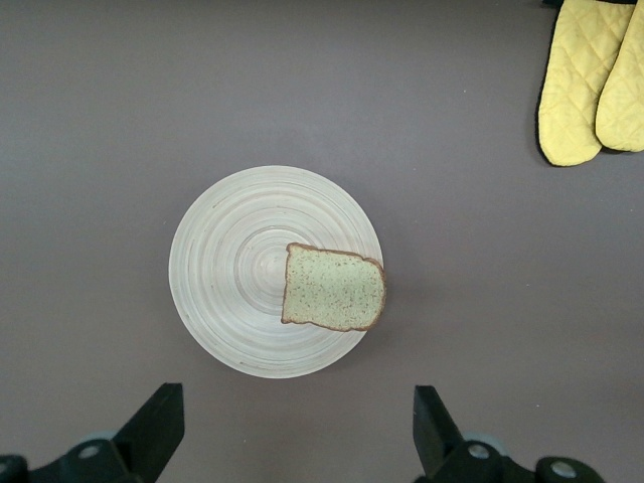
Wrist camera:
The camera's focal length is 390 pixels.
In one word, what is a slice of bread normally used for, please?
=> Eating
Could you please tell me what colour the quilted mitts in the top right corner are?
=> Yellow
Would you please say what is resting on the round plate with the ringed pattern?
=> A slice of bread
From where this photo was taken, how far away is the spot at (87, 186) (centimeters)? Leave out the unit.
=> 56.9
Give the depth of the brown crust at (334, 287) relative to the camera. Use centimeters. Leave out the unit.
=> 53.8
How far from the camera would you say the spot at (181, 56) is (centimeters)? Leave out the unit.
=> 54.8
